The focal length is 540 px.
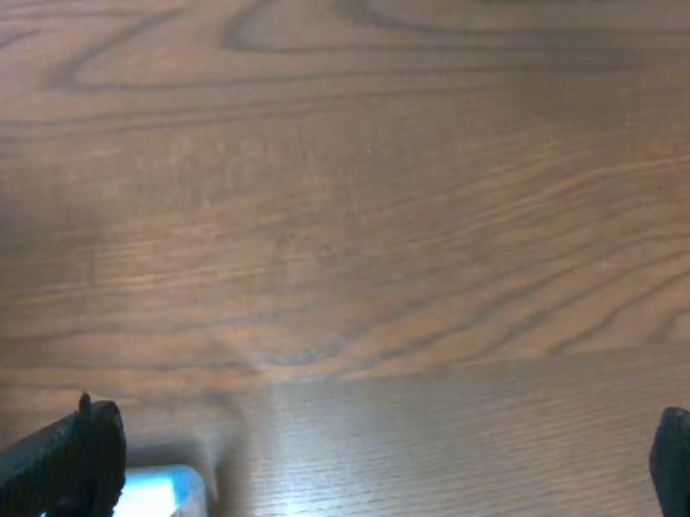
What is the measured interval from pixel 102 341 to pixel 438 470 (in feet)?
0.81

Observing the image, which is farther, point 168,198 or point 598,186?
point 168,198

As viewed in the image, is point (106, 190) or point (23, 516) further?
point (106, 190)

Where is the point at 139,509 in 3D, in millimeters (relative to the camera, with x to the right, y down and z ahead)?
(-124, 152, 333)

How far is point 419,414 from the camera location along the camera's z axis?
35.4 centimetres

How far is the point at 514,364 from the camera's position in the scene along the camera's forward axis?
349 millimetres

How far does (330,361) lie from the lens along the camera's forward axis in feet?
1.20

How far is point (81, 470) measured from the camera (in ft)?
0.28

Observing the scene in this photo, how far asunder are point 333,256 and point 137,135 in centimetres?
17.2

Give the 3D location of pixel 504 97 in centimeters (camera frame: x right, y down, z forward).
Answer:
(11.4, -11.5, 37.2)

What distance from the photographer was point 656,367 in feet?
1.10

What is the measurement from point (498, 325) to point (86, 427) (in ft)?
0.99

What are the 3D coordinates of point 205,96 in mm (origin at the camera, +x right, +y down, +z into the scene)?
(-102, -120, 401)

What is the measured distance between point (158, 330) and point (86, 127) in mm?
162

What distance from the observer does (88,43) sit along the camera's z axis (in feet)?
1.37

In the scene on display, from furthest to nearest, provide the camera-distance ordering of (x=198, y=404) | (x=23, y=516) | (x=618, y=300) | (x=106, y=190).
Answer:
1. (x=106, y=190)
2. (x=198, y=404)
3. (x=618, y=300)
4. (x=23, y=516)

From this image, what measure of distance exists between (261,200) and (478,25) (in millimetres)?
203

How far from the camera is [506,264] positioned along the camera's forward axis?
14.07 inches

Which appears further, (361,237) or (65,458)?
(361,237)

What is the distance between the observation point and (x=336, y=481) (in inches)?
14.00

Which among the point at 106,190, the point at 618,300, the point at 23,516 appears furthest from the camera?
the point at 106,190

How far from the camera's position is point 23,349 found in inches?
15.57

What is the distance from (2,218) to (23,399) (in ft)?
0.43
